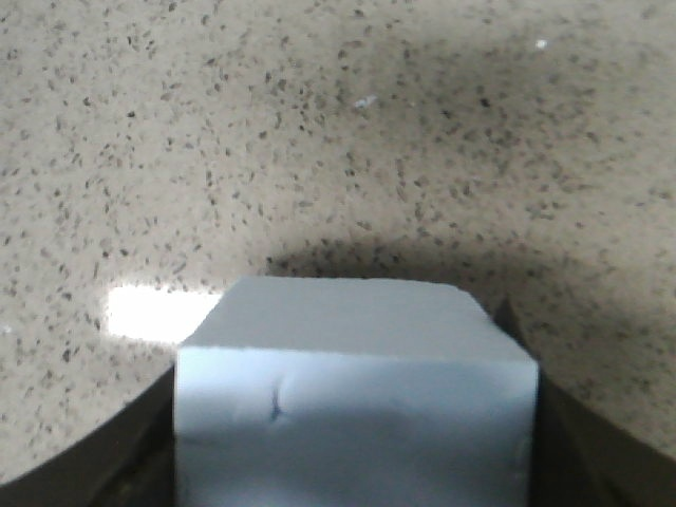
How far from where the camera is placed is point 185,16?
15.6 centimetres

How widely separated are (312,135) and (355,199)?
0.075 ft

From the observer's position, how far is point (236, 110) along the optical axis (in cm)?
15.5

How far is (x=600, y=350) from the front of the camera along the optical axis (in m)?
0.15

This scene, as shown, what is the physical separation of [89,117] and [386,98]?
0.291 feet

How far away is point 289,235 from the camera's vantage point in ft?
0.51

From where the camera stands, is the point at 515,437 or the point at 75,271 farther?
the point at 75,271

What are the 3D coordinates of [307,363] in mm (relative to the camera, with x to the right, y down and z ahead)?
(-4, 19, 80)

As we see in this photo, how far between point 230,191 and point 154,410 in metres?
0.08

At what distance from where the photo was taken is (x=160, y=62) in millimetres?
156

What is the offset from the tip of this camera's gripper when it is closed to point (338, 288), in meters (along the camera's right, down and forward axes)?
(-0.002, -0.021, 0.005)

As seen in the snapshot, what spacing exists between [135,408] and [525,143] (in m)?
0.12

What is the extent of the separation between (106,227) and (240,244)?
41mm

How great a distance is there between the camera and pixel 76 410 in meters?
0.16

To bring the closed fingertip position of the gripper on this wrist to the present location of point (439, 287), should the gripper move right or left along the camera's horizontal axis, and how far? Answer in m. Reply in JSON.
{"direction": "right", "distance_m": 0.023}

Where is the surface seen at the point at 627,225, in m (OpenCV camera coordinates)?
(0.085, -0.005, 0.152)

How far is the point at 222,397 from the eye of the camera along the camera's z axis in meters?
0.08

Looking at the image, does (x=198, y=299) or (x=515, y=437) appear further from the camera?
(x=198, y=299)

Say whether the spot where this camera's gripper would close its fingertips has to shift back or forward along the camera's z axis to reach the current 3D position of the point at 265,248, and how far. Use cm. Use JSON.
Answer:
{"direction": "forward", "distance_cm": 3.9}

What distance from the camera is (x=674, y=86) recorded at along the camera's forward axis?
0.496 feet

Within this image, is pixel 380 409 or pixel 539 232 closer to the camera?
pixel 380 409

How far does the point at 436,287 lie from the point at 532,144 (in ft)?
0.18

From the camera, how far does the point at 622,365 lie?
153 mm

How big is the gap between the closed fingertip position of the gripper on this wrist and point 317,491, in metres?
0.04

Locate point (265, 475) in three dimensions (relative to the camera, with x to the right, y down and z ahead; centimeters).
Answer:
(-1.1, 3.6, 8.1)
